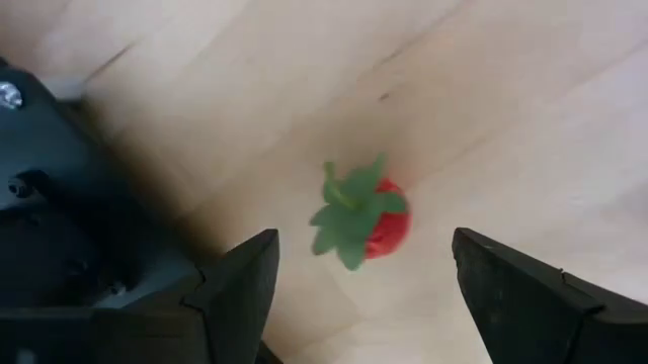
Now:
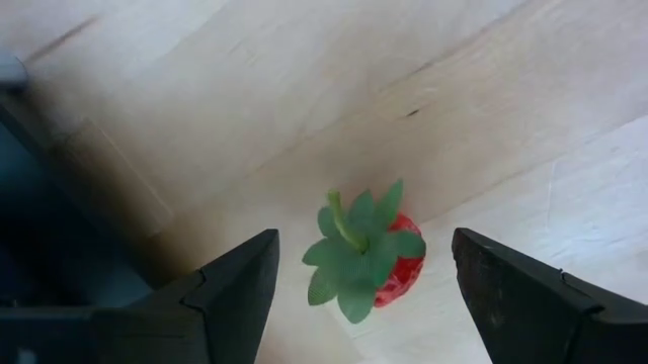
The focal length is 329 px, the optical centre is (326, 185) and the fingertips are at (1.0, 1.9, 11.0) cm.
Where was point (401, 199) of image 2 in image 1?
[386, 168]
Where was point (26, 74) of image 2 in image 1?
[83, 92]
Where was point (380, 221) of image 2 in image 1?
[369, 187]
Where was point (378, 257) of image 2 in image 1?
[368, 215]
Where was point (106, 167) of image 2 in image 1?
[144, 162]
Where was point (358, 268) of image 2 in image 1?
[353, 225]
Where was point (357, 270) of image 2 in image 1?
[352, 226]
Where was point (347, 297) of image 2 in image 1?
[344, 249]
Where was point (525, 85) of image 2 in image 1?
[477, 65]
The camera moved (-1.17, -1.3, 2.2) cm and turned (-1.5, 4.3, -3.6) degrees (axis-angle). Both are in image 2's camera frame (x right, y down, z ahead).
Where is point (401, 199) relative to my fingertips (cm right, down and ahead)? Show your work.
In image 1: (386, 168)
Lens distortion: small
Corrected for the turn = (386, 168) rotated by (1.5, -4.3, 3.6) degrees = (362, 163)
Parallax in x = 362 - 401 = -39 px
Pixels from centre = 362 - 326 = 36 px
Depth = (focal length * move right - pixels from centre * move ahead) / parallax = (329 * (-1.17) - 36 * 2.2) / (-39) = (-384.93 - 79.2) / (-39) = -464.13 / (-39) = 11.9 cm
Right of the camera = (x - centre x) * depth / focal length = (401 - 326) * 11.9 / 329 = 2.7 cm
Down from the camera = (y - centre y) * depth / focal length = (199 - 185) * 11.9 / 329 = 0.5 cm
From the fingertips = (right, down, depth) - fingertips = (2.7, 0.5, 11.9) - (1.0, 1.9, 11.0) = (1.7, -1.4, 0.9) cm
Between the fingers? maybe
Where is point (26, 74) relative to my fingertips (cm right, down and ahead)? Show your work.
In image 1: (83, 92)
Lens distortion: small, but the shift is too small to rely on once the turn is undone
Estimated depth: about 10.8 cm
Right of the camera: about -10.0 cm
Down from the camera: about -3.7 cm
From the fingertips = (right, down, depth) - fingertips = (-10.0, -3.7, 10.8) - (1.0, 1.9, 11.0) = (-11.0, -5.6, -0.2) cm
Between the fingers? no
